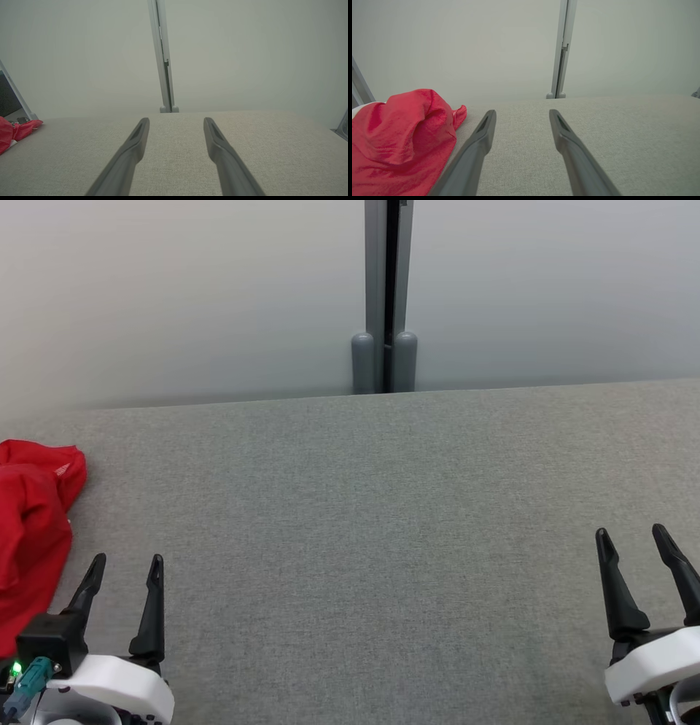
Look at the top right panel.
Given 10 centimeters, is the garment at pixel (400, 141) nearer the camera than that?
No.
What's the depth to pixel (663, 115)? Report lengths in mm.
About 342 millimeters.
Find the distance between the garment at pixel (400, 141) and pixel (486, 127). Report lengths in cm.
About 13.2 centimeters.
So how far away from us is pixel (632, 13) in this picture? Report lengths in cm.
About 62.4 centimeters.
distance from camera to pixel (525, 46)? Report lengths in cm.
About 65.5 centimeters.
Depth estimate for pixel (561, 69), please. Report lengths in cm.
About 73.6 centimeters.
